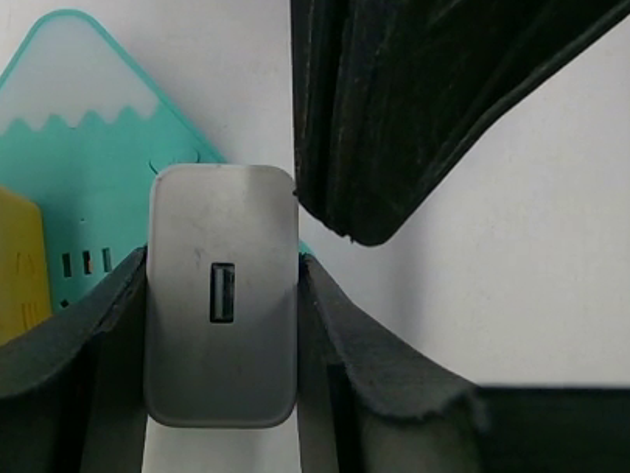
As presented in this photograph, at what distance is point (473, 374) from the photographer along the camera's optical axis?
233mm

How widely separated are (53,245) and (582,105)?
0.228 metres

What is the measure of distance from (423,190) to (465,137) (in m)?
0.011

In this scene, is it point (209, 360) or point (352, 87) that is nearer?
point (352, 87)

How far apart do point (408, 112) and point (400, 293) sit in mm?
158

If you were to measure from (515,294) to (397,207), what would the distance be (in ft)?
0.543

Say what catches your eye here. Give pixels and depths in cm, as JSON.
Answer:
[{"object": "plain white block", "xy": [220, 226], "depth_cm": 12.8}, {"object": "teal mountain-shaped power strip", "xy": [67, 105], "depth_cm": 19.2}]

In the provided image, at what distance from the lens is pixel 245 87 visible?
25.4cm

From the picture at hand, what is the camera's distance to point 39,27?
7.67 inches

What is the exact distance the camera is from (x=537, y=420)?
3.4cm

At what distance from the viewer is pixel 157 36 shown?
0.835 ft

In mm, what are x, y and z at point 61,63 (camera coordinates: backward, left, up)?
(-193, 85, 58)

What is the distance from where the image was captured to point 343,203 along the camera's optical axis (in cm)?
10.2

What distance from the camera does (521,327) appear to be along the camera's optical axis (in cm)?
24.2

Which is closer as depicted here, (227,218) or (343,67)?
(343,67)

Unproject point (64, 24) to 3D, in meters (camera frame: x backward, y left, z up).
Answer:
(-0.195, 0.085, 0.072)

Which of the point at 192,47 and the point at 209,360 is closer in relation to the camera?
the point at 209,360

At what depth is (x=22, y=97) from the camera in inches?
7.46
